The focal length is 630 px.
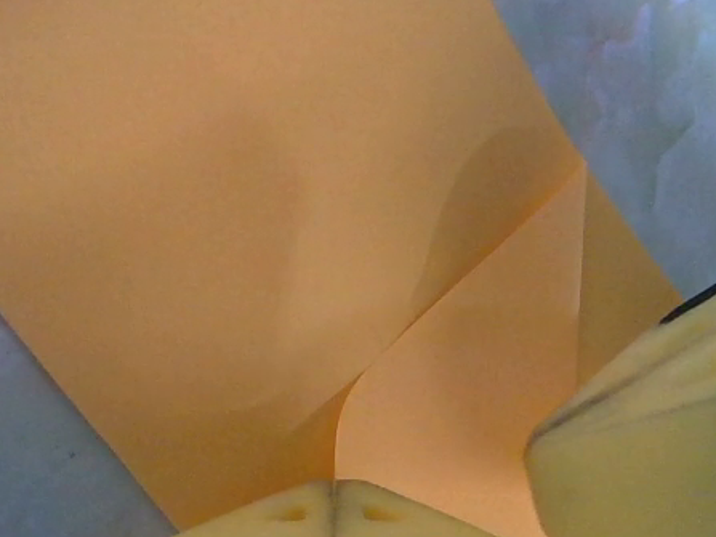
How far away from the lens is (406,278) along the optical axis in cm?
10.6

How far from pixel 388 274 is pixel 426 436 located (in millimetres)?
28

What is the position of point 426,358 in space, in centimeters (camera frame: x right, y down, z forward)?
(1.2, 1.5, 10.7)

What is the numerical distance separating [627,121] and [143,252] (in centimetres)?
10.6

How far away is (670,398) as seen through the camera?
0.076 m

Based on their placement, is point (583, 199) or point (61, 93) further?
point (583, 199)

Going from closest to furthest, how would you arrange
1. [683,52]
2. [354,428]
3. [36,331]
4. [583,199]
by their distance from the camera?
[36,331] → [354,428] → [583,199] → [683,52]

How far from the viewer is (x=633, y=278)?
0.444 ft

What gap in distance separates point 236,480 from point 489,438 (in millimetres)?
48

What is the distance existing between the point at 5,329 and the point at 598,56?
0.122 meters

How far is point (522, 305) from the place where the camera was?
4.68 inches

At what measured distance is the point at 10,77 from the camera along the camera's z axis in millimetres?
77

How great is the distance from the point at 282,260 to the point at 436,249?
29 millimetres

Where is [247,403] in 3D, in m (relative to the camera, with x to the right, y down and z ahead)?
(-0.016, 0.020, 0.090)

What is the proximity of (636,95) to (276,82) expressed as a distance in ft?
0.280

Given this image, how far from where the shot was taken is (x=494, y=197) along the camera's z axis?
11.7cm

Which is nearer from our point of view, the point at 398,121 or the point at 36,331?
the point at 36,331

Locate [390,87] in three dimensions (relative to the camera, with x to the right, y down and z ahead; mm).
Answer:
(5, -30, 106)

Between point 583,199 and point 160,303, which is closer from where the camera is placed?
point 160,303

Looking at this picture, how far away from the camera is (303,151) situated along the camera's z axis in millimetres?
97

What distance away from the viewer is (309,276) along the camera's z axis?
0.317 ft

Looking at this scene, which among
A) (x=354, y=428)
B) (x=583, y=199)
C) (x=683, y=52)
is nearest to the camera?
(x=354, y=428)

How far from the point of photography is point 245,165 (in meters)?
0.092
